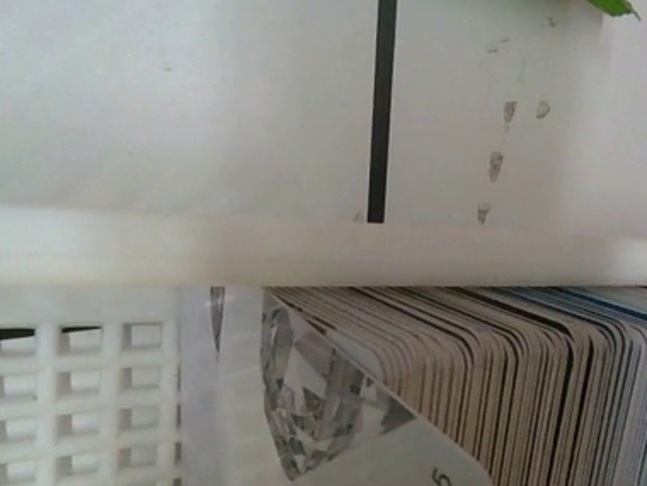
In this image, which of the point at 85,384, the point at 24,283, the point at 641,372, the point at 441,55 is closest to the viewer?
the point at 24,283

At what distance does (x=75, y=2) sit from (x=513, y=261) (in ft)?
0.242

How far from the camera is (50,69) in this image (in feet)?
0.347

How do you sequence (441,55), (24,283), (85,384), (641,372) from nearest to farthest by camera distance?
1. (24,283)
2. (641,372)
3. (85,384)
4. (441,55)

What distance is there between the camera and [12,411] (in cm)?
11.0

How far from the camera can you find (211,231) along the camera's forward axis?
0.078m

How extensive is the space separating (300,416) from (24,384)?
0.053 metres

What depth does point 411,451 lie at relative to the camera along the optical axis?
6.5cm

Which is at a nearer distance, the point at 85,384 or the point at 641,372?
the point at 641,372

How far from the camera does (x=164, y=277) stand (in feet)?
0.252

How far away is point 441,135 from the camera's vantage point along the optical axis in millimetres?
138

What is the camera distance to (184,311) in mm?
116

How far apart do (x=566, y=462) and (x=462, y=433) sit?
2.1cm

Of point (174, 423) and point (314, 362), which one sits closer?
point (314, 362)

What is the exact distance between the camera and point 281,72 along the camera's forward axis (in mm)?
120

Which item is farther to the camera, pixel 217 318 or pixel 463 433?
pixel 217 318

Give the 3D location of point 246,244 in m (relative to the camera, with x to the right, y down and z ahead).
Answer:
(-0.009, 0.000, 0.080)

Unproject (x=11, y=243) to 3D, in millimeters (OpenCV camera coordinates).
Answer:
(-30, 0, 69)

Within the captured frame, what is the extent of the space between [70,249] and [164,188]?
45 millimetres

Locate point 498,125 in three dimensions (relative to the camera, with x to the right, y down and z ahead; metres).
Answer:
(0.037, -0.025, 0.143)

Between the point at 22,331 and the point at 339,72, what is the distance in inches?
2.68

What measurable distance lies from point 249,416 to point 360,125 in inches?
2.41

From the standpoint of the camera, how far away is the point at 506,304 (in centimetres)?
9.5
